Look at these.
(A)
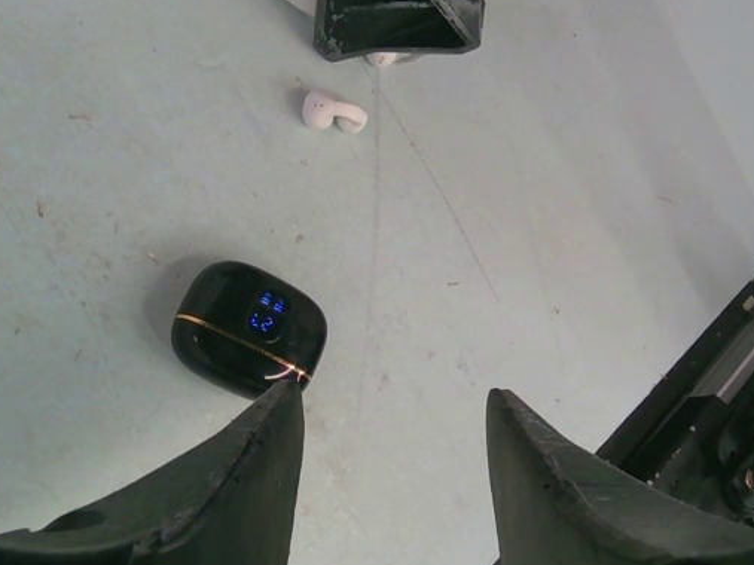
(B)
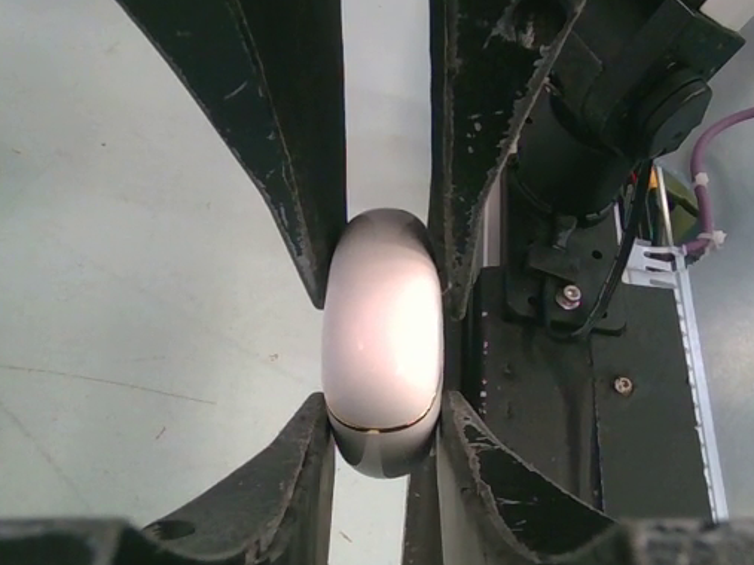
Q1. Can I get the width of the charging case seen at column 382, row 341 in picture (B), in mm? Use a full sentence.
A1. The width across the charging case seen at column 382, row 341 in picture (B) works out to 22 millimeters.

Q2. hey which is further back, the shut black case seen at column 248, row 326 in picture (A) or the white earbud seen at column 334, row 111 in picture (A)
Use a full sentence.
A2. As for the shut black case seen at column 248, row 326 in picture (A) and the white earbud seen at column 334, row 111 in picture (A), the farther away is the white earbud.

